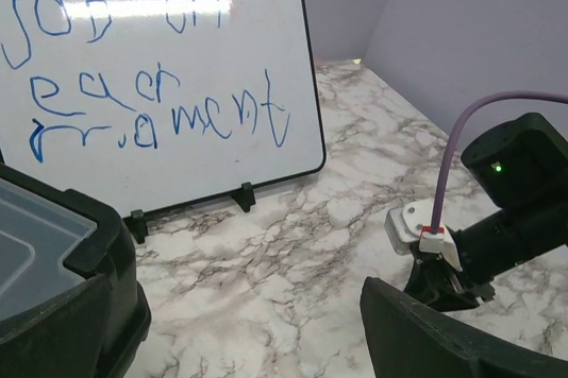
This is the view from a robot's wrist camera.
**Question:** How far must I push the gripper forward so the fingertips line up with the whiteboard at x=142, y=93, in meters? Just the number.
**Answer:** 0.342

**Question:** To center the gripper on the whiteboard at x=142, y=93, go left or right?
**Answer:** left

